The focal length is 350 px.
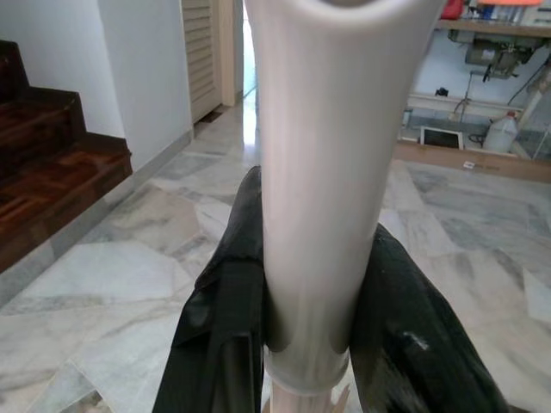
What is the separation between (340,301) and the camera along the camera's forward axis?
0.068m

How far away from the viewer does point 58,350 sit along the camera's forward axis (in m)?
0.894

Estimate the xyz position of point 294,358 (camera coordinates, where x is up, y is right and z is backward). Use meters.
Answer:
(-0.034, 0.003, -0.079)

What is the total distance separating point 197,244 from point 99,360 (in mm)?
483

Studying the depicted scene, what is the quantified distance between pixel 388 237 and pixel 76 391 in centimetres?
98.4

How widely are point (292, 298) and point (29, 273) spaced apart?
49.57 inches

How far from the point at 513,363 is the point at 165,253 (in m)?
1.078

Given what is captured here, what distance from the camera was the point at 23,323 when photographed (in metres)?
0.949

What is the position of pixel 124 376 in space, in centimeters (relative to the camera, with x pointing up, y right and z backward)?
(-41.4, -37.7, -85.1)

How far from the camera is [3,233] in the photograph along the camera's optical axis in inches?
38.54

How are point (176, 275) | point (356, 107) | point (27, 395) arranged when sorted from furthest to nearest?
point (176, 275) → point (27, 395) → point (356, 107)

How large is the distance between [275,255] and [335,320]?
0.020m

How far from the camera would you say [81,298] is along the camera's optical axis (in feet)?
3.373

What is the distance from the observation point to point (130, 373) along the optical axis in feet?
2.807

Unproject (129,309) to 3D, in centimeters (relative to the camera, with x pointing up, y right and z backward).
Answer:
(-29.6, -43.0, -100.6)

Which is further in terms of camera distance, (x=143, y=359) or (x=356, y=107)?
(x=143, y=359)

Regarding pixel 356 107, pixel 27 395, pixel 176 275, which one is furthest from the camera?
pixel 176 275

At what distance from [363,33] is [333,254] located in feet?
0.118

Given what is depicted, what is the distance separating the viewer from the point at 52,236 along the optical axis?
111.7 cm

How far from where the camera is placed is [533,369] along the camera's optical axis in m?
0.918

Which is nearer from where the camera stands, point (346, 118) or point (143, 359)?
point (346, 118)

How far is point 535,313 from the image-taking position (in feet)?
3.533
